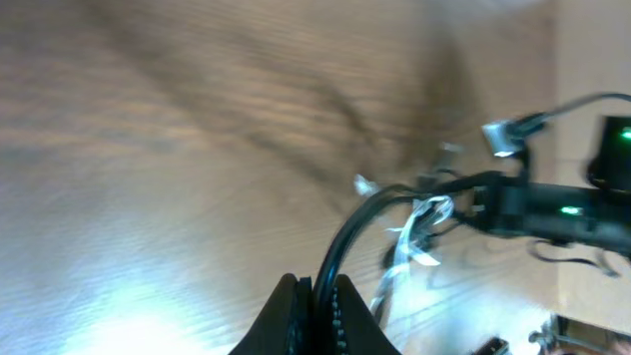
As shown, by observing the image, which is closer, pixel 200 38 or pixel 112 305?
pixel 112 305

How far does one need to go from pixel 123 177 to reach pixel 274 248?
145mm

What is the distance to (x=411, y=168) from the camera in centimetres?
44.3

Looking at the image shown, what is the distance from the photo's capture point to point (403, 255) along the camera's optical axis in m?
0.438

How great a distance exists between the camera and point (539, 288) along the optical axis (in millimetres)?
762

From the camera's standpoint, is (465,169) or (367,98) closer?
(367,98)

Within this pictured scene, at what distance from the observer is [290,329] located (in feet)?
0.215

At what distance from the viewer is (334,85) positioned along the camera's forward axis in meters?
0.355

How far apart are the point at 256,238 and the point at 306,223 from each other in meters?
0.058

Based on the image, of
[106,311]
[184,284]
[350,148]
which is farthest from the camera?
[350,148]

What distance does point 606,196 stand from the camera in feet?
0.963

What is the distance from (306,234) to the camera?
0.337m

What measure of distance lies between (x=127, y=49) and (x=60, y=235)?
0.451 feet

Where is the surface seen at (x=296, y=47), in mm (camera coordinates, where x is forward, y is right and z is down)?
(323, -19, -130)

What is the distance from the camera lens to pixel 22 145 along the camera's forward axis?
0.201 metres

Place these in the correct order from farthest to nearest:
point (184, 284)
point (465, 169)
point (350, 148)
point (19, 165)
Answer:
point (465, 169) > point (350, 148) > point (184, 284) > point (19, 165)

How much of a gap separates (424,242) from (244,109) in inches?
12.72

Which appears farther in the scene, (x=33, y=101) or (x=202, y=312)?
(x=202, y=312)

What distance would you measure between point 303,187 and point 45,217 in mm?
205

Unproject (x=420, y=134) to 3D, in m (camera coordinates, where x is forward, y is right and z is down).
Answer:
(0.454, 0.148, -0.061)

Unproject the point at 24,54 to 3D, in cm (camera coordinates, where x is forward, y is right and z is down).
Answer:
(20.1, -18.1, -7.7)

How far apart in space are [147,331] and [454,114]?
1.591 feet

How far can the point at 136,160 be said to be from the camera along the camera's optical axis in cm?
24.0
